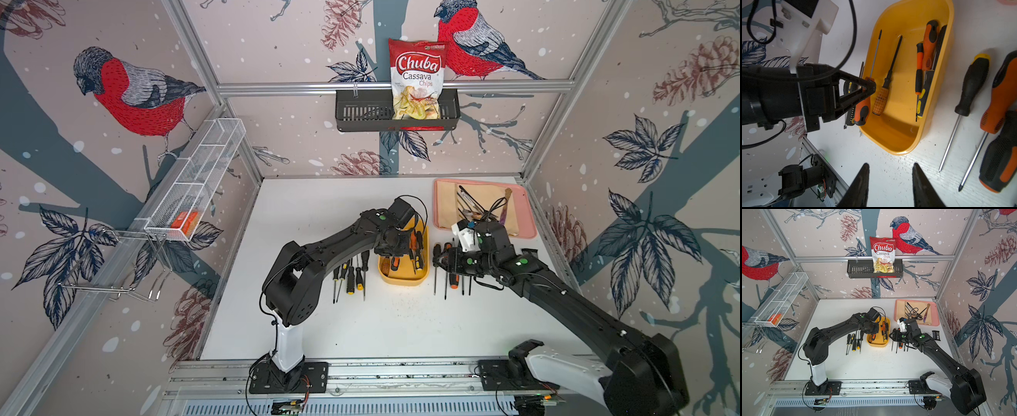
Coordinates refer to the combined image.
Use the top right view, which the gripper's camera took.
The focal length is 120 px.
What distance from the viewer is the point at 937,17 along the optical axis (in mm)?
195

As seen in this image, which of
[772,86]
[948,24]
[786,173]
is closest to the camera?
[772,86]

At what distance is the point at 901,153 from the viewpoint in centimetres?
17.3

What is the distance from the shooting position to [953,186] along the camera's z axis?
179mm

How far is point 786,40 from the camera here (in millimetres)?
135

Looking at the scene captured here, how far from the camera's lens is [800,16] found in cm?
12.6

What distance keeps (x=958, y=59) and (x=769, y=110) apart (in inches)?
10.27

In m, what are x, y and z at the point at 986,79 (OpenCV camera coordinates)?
(0.161, -0.034, 0.160)

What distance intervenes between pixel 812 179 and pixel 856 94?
412 millimetres

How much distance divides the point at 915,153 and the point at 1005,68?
184 millimetres

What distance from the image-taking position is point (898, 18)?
0.775 ft

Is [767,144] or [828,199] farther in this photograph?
[767,144]

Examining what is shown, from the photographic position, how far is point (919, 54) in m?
0.22

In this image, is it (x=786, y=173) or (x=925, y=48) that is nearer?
(x=925, y=48)

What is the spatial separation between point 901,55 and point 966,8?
13.6cm

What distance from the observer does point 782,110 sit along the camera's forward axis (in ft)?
0.41

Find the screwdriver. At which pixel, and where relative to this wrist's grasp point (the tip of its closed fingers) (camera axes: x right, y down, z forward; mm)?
[862,112], offset (-38, -35, 118)

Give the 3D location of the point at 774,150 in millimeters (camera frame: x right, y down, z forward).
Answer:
(-507, 214, 609)
